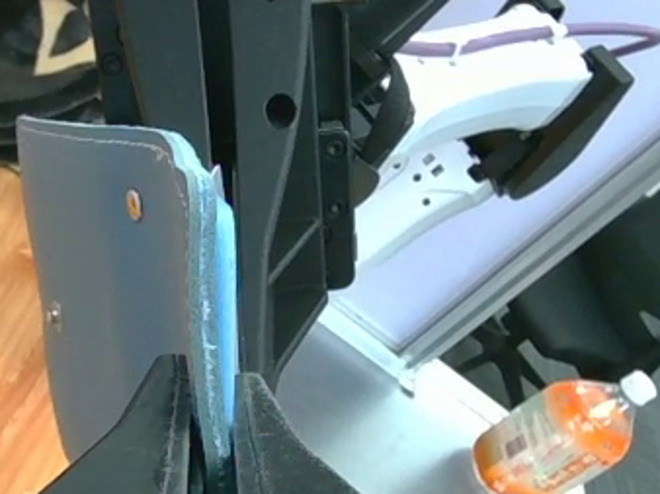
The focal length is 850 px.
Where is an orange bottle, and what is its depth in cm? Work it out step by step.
Location: (561, 438)
Edge pixels: (484, 486), (651, 381)
Size in the image = √((651 - 484)² + (486 - 381)²) = 197 px
Real size ≈ 20.7 cm
Distance from the camera = focal length · real size / size in the image = 850 · 20.7 / 197 = 89.3 cm
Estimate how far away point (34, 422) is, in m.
0.644
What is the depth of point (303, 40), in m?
0.218
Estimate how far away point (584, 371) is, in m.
2.398
